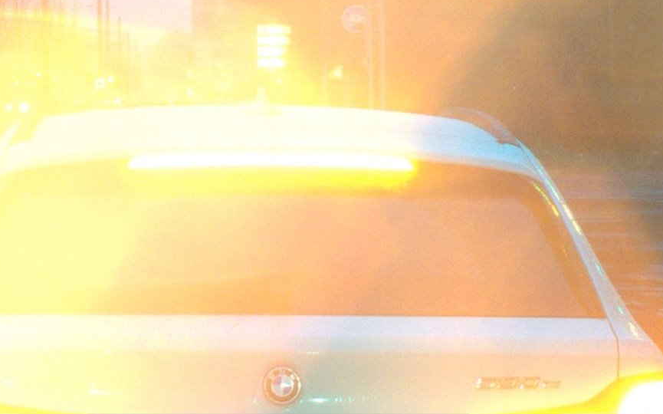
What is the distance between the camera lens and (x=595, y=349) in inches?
196

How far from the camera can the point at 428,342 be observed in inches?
192

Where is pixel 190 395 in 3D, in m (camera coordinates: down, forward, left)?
(0.34, 4.83, 0.26)

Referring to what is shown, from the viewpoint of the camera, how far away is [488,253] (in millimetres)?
4895

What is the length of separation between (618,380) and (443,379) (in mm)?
337

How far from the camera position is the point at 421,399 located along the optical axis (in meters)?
4.89

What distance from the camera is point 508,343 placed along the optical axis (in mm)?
4874

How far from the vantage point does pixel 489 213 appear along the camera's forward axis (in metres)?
4.88

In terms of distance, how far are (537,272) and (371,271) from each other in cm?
31

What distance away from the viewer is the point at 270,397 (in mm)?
4863

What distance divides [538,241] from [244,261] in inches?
21.7

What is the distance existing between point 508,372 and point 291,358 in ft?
1.33

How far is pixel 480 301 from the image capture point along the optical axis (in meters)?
4.96

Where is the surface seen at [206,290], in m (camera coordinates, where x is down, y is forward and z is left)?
(0.15, 4.89, 0.23)

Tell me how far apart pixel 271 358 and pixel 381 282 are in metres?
0.25

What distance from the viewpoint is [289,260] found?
193 inches

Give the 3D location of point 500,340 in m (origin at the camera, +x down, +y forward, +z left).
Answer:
(0.25, 4.94, -0.32)

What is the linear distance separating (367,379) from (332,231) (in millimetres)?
281
